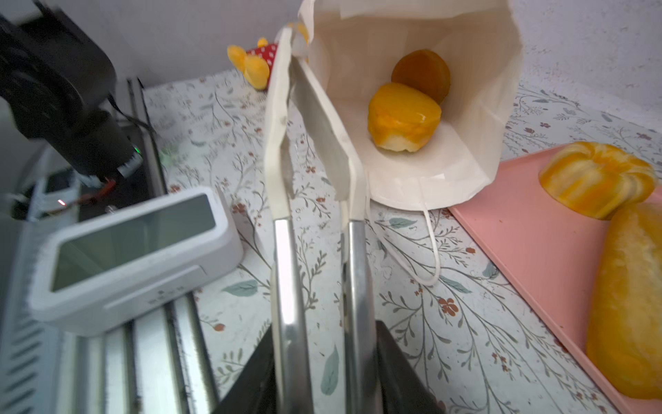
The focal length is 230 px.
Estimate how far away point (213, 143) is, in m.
0.354
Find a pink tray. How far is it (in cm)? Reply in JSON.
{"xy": [513, 219], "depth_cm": 26.3}
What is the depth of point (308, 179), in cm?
30.5
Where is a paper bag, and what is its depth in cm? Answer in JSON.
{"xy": [449, 163], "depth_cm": 29.2}
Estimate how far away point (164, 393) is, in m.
0.164
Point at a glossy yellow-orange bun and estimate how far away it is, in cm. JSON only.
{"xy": [403, 112], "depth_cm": 27.5}
